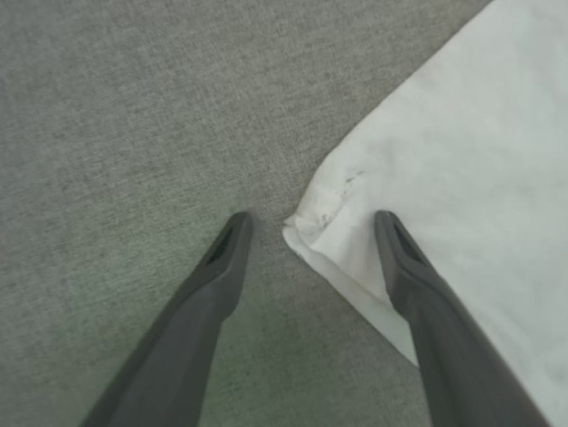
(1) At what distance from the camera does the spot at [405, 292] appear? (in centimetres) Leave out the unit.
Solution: 7.8
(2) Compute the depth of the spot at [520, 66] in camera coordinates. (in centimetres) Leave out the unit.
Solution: 9.0
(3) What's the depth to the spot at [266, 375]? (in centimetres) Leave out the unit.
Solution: 10.2
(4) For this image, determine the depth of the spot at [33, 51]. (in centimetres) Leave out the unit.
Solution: 9.8
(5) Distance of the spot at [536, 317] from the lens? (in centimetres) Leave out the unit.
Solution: 9.7
